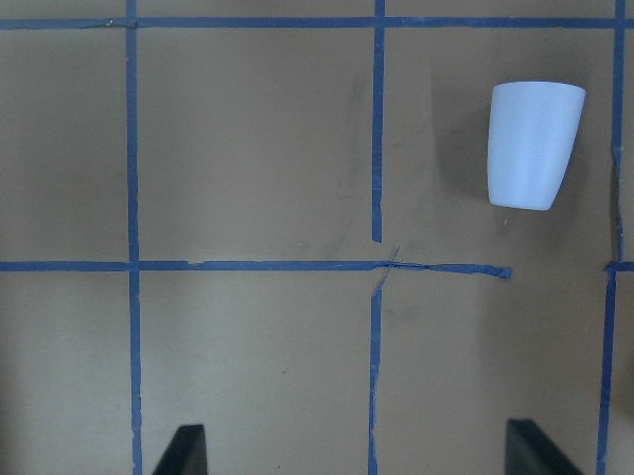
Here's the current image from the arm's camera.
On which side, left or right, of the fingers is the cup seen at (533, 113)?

right

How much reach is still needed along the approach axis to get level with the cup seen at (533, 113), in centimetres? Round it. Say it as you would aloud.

twenty-nine centimetres

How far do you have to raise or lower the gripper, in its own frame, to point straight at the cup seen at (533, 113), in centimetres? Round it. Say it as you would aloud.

up fifteen centimetres

